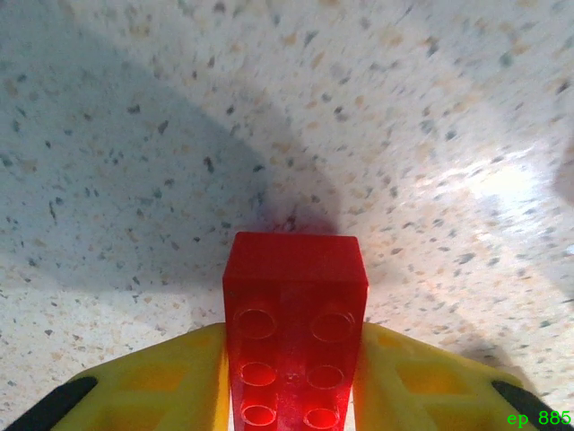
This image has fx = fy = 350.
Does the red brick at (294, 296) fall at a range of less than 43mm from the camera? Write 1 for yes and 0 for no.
0
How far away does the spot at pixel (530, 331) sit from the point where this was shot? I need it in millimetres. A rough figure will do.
113mm
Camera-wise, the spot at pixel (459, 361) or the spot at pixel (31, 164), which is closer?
the spot at pixel (459, 361)
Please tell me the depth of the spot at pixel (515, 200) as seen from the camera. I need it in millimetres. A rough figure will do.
92mm
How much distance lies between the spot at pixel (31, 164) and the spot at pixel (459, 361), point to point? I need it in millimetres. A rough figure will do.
113mm
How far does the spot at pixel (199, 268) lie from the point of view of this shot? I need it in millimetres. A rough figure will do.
105mm
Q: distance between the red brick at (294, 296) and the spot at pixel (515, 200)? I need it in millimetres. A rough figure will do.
65mm
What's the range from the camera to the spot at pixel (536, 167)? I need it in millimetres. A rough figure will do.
88mm
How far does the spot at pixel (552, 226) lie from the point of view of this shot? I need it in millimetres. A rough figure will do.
95mm
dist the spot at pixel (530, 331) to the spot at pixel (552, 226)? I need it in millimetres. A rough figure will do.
39mm
